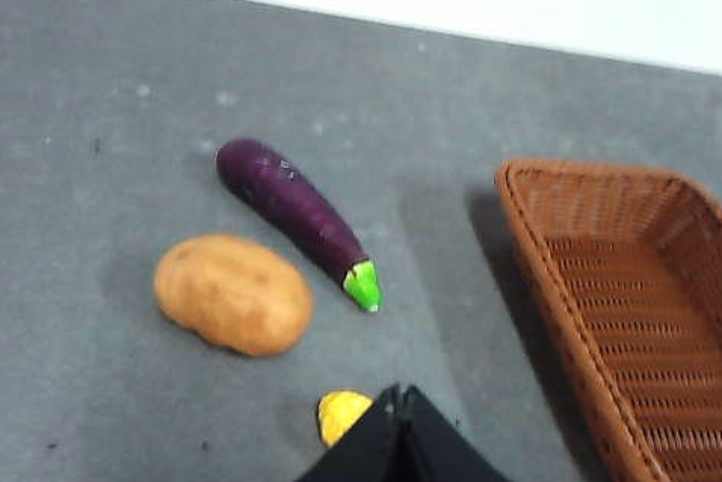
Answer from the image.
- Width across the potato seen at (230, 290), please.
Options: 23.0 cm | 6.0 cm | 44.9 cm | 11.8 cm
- 6.0 cm
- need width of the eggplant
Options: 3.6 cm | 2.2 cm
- 3.6 cm
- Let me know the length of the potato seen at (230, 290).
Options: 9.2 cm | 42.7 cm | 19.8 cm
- 9.2 cm
